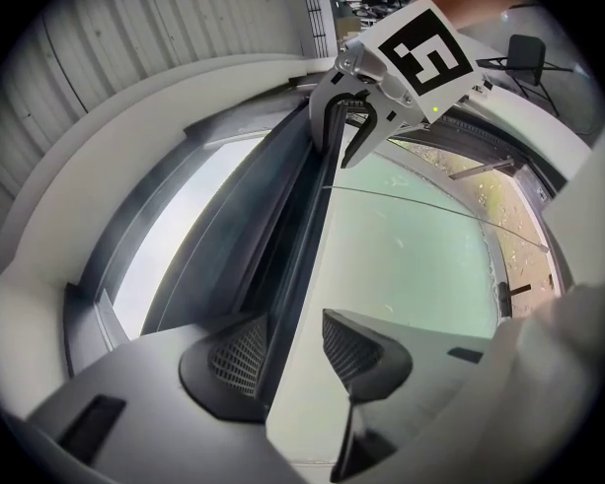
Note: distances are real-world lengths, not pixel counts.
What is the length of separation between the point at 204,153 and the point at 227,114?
25.5 centimetres

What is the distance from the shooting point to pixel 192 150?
1.982 ft

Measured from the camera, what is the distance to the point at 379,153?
1.409ft

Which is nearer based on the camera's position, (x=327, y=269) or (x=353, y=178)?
(x=327, y=269)

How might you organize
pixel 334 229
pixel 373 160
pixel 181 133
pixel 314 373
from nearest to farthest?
1. pixel 314 373
2. pixel 334 229
3. pixel 373 160
4. pixel 181 133

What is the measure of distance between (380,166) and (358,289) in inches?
15.21

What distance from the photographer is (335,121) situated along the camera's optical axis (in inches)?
6.28

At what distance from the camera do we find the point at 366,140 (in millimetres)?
149

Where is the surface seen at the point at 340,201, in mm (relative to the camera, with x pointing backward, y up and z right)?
(-303, 85, 79)

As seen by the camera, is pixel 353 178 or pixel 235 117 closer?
pixel 353 178

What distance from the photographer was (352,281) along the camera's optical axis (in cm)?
23.4

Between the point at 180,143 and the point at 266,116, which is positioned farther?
the point at 180,143

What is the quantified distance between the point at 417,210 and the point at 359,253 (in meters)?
0.26

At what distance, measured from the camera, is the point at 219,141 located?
57.5cm

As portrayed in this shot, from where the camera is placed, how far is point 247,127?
50.0 cm

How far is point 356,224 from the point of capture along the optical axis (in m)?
0.28

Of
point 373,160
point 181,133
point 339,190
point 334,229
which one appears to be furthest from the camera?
point 181,133

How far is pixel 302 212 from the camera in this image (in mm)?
125

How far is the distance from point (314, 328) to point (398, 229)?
0.888ft

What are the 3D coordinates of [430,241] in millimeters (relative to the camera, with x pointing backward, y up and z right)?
(-309, 2, 320)

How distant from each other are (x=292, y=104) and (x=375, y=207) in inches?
17.15

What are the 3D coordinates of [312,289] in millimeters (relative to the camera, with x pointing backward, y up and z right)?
(-216, -71, 15)

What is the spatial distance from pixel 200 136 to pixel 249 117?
32.4 centimetres
